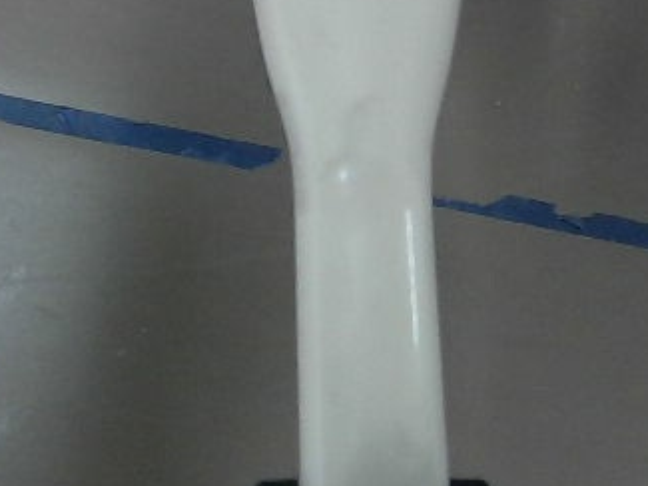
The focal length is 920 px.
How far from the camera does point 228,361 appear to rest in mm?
362

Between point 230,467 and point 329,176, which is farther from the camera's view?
point 230,467

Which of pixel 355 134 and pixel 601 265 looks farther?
pixel 601 265

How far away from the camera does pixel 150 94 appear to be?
0.34 m

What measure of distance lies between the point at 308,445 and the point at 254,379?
0.22 m

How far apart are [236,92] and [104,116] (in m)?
0.05

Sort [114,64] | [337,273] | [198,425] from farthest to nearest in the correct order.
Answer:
[198,425] → [114,64] → [337,273]

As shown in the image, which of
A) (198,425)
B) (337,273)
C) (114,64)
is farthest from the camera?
(198,425)

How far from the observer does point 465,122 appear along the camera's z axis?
36.0 centimetres

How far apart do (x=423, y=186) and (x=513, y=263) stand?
0.732 feet

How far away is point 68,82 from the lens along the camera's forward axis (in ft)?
1.12

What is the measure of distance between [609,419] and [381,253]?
0.27 m

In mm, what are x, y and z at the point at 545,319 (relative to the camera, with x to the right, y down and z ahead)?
(89, 31, 375)

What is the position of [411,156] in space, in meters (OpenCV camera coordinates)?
(0.015, -0.014, 0.154)

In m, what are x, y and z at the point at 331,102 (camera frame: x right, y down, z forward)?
(0.001, -0.023, 0.153)

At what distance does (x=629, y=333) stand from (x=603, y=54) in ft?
0.37

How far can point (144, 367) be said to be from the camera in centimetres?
35.9

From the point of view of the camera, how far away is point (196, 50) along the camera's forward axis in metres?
0.34

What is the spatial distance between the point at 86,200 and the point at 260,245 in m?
0.07

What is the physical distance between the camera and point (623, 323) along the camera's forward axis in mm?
379

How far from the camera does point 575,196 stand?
14.55 inches

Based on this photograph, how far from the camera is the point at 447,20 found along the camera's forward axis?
159mm

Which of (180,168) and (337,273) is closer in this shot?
(337,273)
